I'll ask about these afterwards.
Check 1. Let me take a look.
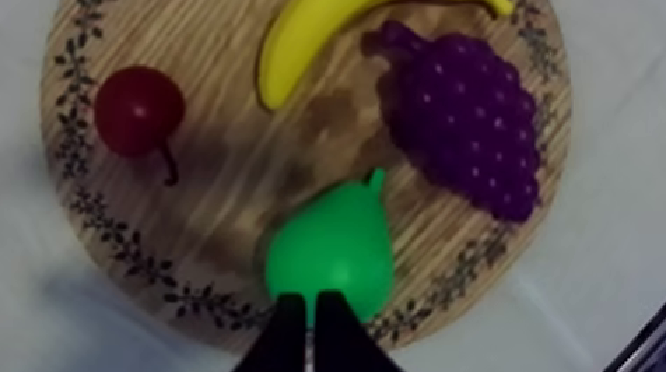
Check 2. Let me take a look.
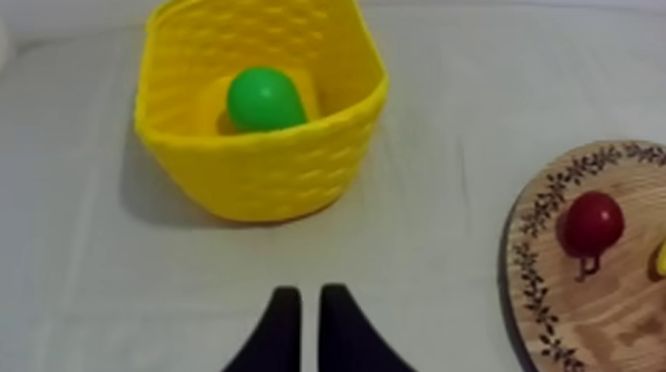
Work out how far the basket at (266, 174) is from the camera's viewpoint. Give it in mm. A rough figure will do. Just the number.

400

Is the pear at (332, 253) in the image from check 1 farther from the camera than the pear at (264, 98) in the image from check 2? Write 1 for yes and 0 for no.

0

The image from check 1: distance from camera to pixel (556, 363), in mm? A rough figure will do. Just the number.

360

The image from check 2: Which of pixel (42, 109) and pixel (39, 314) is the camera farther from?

pixel (42, 109)

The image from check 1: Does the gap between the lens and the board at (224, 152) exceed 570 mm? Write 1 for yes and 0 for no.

0

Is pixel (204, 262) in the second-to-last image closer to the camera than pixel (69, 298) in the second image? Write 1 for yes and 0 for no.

1

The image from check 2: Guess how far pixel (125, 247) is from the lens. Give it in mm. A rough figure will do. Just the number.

465

